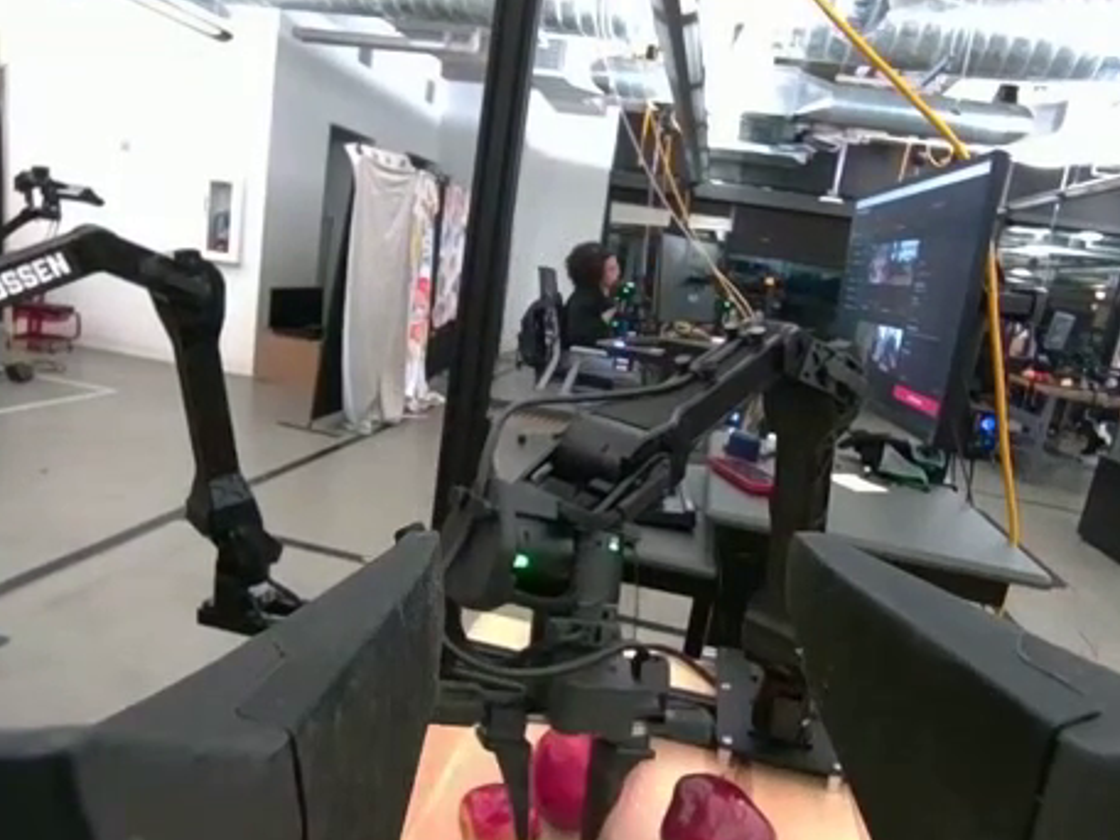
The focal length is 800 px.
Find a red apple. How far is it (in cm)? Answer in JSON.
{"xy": [713, 826], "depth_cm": 59.9}
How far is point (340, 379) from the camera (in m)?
5.20
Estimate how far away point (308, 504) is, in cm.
361.1
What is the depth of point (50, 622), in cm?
235.5
